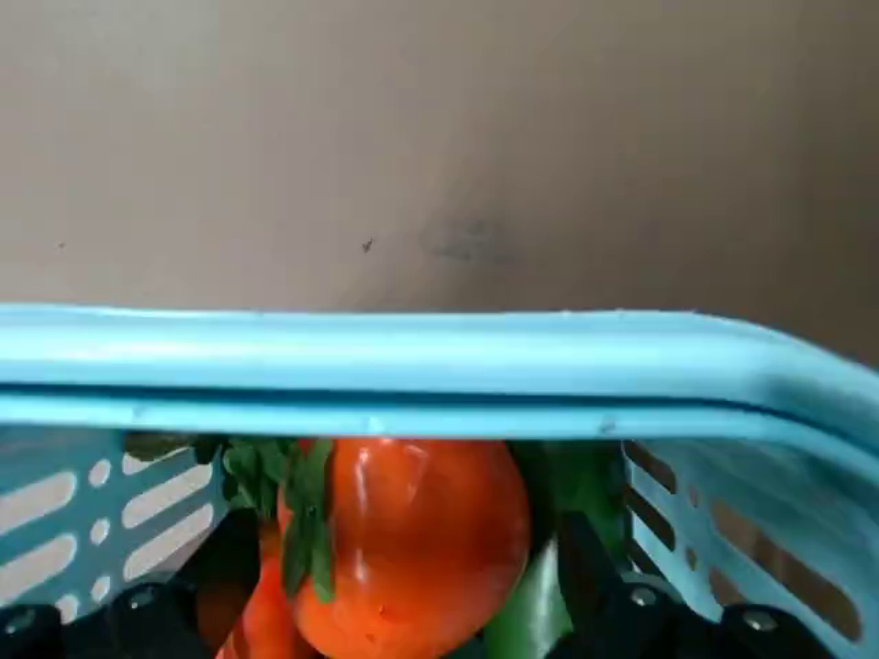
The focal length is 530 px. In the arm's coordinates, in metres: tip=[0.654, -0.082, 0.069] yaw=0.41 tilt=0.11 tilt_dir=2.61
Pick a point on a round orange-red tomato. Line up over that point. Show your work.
Round orange-red tomato: at (407, 538)
Going straight down, the gripper lands at: (412, 517)
Gap right in the picture ≈ 0.000 m
Gap up in the picture ≈ 0.001 m
Picture right, in the arm's axes = (cos(yaw), sin(yaw)) = (cos(0.41), sin(0.41)) = (0.917, 0.399)
Picture up, in the arm's axes = (-sin(yaw), cos(yaw)) = (-0.399, 0.917)
Move = gap right × picture right + gap up × picture up = 0.000 × (0.917, 0.399) + 0.001 × (-0.399, 0.917) = (0.000, 0.001) m
Target = tip + move = (0.654, -0.082) + (0.000, 0.001) = (0.654, -0.081) m
Distance to move = √(0.000² + 0.001²) = 0.001 m
Already lined up (within 0.02 m)? 0.001 < 0.02, so yes
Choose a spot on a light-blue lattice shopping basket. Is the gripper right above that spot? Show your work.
Light-blue lattice shopping basket: at (412, 370)
Going straight down, the gripper lands at: (412, 517)
Gap right in the picture ≈ 0.011 m
Gap up in the picture ≈ 0.053 m
Picture right, in the arm's axes = (cos(yaw), sin(yaw)) = (cos(0.41), sin(0.41)) = (0.917, 0.399)
Picture up, in the arm's axes = (-sin(yaw), cos(yaw)) = (-0.399, 0.917)
Move = gap right × picture right + gap up × picture up = 0.011 × (0.917, 0.399) + 0.053 × (-0.399, 0.917) = (-0.011, 0.053) m
Target = tip + move = (0.654, -0.082) + (-0.011, 0.053) = (0.643, -0.029) m
Distance to move = √((-0.011)² + 0.053²) = 0.054 m
Lined up (within 0.02 m)? 0.054 ≥ 0.02, so no
